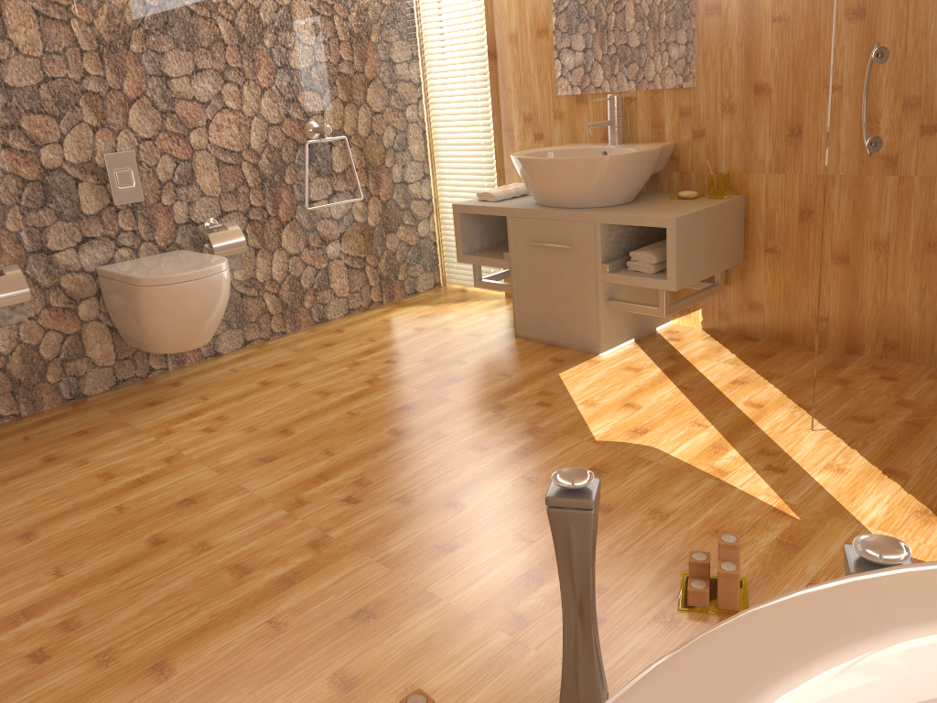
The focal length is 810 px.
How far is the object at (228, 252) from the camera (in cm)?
347.8
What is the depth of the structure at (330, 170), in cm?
378.6
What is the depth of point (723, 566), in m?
1.651
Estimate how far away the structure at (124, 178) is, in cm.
321.5
